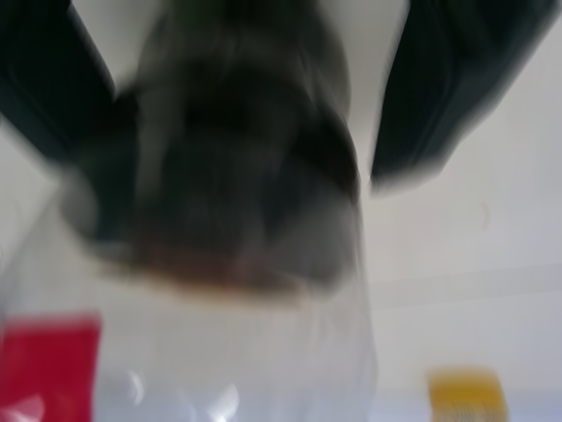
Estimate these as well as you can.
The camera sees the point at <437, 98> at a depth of 62 mm.
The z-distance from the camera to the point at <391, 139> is 83 mm.
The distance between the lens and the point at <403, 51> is 73 mm.
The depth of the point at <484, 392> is 409 mm.
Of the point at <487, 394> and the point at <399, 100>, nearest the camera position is the point at <399, 100>.
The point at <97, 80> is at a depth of 78 mm.
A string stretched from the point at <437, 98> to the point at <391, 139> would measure 21 mm.
